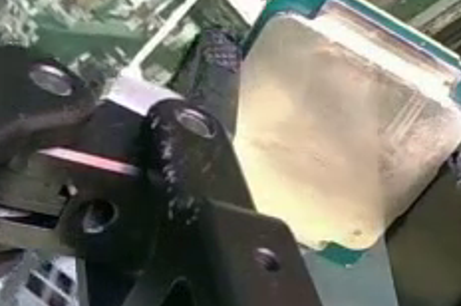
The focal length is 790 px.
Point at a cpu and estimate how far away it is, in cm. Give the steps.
Position in the image: (342, 124)
Opposite edges: (242, 66), (431, 179)
Span in pixels = √((431 − 242)² + (179 − 66)²) = 220 px
Actual span ≈ 4.1 cm
Depth = focal length × actual span ÷ span in pixels = 790 × 4.1 ÷ 220 = 14.7 cm
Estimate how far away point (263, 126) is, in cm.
14.3
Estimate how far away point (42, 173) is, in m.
0.10
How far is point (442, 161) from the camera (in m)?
0.15
